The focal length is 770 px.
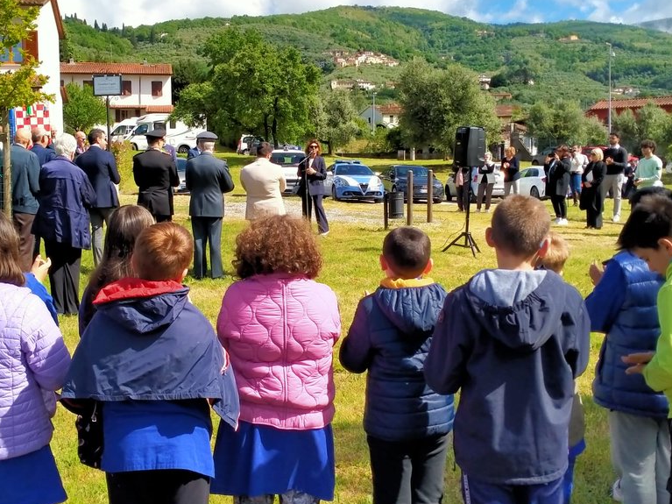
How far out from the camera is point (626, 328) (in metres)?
3.22

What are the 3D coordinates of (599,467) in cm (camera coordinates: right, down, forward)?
(150, 123, 453)

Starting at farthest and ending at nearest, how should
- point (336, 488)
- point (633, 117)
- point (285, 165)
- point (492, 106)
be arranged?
point (633, 117), point (492, 106), point (285, 165), point (336, 488)

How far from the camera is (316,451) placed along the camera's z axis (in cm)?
290

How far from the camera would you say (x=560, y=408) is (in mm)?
2572

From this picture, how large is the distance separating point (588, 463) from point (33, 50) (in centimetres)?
2770

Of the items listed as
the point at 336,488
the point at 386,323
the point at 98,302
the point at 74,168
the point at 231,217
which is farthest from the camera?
the point at 231,217

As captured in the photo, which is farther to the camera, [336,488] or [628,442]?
[336,488]

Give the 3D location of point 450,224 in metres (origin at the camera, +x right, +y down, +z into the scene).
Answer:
(2.34, -0.56, 15.92)

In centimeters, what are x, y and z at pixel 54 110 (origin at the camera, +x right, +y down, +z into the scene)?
(-1272, -638, 3370)

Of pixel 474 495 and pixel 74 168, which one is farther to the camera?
pixel 74 168

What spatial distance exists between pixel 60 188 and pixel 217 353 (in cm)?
508

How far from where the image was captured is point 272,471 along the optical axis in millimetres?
2858

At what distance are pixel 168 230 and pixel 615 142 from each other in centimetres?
1456

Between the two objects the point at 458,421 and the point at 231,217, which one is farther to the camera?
the point at 231,217

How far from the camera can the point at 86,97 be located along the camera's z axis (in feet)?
195

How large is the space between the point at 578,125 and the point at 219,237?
62.6 m

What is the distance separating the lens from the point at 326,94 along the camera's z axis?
212 feet

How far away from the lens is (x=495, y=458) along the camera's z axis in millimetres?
2514

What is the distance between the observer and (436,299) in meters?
2.89

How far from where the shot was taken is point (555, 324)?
97.7 inches

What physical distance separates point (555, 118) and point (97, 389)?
6931cm

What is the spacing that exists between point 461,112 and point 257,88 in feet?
45.0
